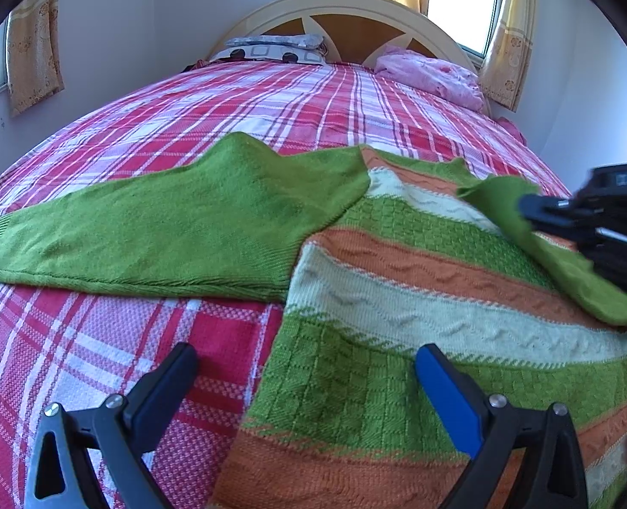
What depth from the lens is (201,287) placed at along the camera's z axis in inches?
4.68

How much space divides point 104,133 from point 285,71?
63.7cm

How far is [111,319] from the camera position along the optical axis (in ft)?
0.335

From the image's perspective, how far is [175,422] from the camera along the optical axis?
77 millimetres

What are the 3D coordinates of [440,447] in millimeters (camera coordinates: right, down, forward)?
(51, 75, 74)

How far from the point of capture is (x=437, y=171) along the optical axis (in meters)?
0.251

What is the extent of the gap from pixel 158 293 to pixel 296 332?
7.4 centimetres

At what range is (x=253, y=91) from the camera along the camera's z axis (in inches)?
17.19

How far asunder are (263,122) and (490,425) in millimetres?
350

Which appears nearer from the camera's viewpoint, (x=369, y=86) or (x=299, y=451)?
(x=299, y=451)

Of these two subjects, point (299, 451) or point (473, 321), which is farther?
point (473, 321)

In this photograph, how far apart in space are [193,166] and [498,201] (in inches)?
9.67

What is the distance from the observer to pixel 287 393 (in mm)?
82

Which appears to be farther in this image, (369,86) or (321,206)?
(369,86)

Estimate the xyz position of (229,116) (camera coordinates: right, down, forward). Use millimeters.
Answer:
(-112, -188, 309)

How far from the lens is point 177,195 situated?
0.549 ft

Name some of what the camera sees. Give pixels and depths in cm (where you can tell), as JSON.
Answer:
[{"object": "curved headboard", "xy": [347, 19]}, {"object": "sleeve", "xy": [547, 244]}, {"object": "grey patterned pillow", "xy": [274, 49], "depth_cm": 101.1}]

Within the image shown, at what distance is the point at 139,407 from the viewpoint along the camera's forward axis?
5.6 cm
